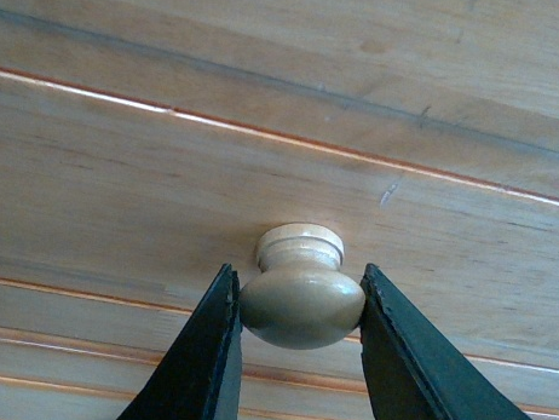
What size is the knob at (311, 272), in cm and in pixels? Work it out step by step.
True span ≈ 2.4 cm
Edges: (286, 347), (326, 228)
Span in the image = √((326 - 286)² + (347 - 228)²) = 126 px
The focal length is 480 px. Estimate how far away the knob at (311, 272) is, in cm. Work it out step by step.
Distance = focal length · true span / span in the image = 480 · 2.4 / 126 = 9.1 cm
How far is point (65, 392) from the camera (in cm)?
18.7
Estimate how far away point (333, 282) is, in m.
0.09
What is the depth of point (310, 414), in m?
0.19
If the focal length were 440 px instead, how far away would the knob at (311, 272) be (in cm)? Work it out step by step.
Distance = focal length · true span / span in the image = 440 · 2.4 / 126 = 8.4 cm
